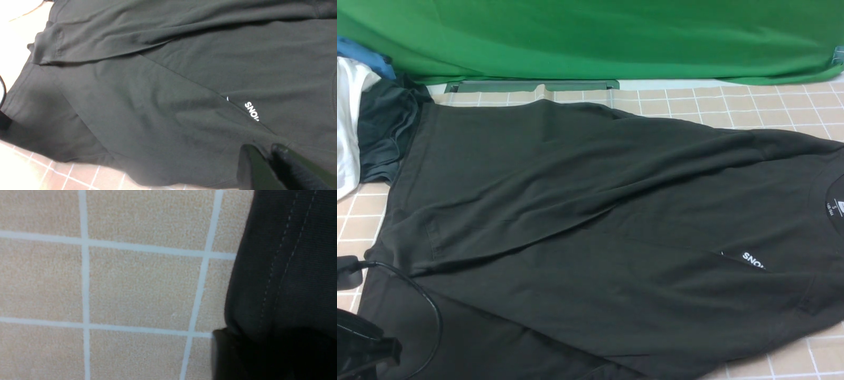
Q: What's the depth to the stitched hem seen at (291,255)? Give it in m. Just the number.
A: 0.09
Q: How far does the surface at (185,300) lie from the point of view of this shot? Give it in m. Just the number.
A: 0.11
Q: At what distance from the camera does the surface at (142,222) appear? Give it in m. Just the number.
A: 0.09
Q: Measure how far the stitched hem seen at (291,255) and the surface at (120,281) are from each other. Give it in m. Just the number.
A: 0.07
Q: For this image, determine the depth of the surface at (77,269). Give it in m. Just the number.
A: 0.10
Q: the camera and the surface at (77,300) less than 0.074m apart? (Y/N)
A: N
